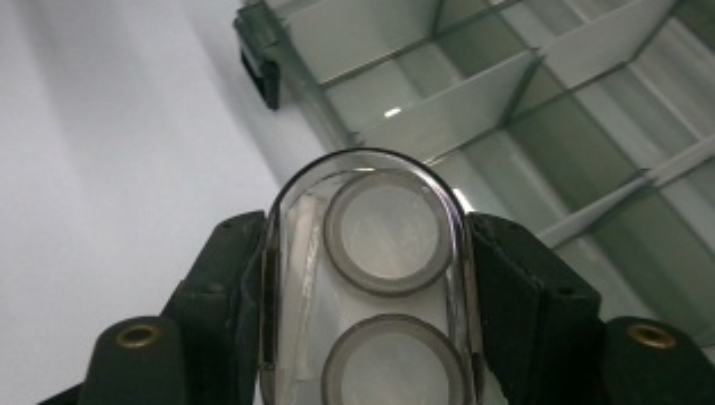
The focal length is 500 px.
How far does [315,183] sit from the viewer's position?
92 millimetres

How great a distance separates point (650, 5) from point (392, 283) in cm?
14.6

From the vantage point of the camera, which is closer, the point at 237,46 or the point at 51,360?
the point at 51,360

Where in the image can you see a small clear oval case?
(367, 312)

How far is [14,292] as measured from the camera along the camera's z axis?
0.161 m

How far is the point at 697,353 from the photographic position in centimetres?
6.3

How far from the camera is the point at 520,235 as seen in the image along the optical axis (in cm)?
8.5

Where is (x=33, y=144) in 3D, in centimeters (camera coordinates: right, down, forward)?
(-12.7, -2.3, 18.5)

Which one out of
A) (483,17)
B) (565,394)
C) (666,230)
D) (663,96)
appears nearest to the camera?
(565,394)

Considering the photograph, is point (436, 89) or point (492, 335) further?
point (436, 89)

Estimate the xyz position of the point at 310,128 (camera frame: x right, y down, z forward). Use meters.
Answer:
(-0.018, -0.028, 0.191)

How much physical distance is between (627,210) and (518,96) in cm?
5.0

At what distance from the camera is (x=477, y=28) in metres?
0.176

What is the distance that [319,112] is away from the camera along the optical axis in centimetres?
15.1

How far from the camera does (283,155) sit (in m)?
0.185

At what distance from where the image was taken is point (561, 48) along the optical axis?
0.529 feet

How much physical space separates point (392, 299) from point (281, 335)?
19 millimetres

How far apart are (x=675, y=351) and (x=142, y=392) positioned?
6.5 centimetres
